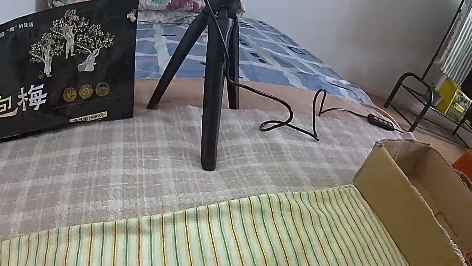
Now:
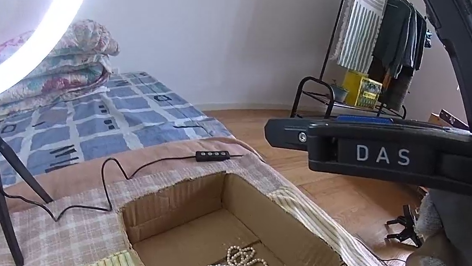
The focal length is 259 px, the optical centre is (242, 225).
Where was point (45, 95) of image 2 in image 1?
[168, 13]
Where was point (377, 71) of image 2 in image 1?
[469, 88]
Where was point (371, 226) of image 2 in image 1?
hidden
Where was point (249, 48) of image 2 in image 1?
[362, 28]
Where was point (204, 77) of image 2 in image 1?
[315, 43]
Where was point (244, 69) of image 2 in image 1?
[353, 47]
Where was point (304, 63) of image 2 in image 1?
[406, 58]
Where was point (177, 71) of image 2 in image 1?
[291, 30]
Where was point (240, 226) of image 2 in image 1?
[428, 195]
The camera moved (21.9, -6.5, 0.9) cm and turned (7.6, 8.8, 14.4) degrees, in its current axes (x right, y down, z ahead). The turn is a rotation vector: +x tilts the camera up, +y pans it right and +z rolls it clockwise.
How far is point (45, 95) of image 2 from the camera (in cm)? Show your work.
In image 1: (168, 13)
Lens distortion: too large to triangulate
Depth by eye ≈ 66.6 cm
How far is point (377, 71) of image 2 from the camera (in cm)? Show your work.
In image 1: (469, 88)
Lens distortion: too large to triangulate
Depth by eye ≈ 176.3 cm
